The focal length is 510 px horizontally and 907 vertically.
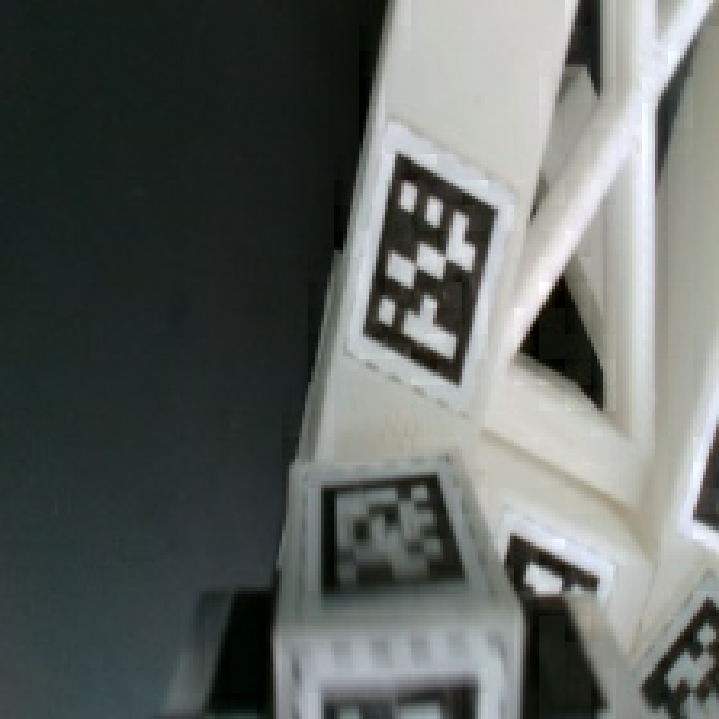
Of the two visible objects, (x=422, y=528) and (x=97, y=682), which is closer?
(x=422, y=528)

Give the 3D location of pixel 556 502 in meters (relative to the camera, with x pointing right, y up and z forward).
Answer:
(0.039, -0.017, 0.103)

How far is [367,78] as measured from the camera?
183 millimetres

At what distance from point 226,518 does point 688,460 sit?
0.538 ft

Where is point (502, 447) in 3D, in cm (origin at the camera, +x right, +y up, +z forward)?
(2.9, -1.1, 10.5)

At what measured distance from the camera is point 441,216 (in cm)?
9.1

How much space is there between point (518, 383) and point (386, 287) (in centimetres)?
3.2

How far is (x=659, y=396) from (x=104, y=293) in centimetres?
18.3

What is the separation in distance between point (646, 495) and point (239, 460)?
0.147 m

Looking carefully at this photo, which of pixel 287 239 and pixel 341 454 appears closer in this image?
pixel 341 454

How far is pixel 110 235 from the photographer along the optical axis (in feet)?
0.620

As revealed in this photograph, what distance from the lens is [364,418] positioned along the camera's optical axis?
0.314 feet

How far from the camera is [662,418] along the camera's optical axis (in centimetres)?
10.6

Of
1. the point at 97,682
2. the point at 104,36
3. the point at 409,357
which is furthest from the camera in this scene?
the point at 97,682

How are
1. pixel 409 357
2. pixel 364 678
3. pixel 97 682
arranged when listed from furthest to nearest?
pixel 97 682
pixel 409 357
pixel 364 678

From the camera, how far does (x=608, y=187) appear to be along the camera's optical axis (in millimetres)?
101

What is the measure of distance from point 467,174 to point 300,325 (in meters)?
0.115

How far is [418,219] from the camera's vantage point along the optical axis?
91 mm

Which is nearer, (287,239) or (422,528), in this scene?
(422,528)

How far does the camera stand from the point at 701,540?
0.101 metres

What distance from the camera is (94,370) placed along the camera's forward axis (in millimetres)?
197

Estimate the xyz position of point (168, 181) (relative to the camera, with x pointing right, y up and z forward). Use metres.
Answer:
(-0.072, 0.036, 0.187)
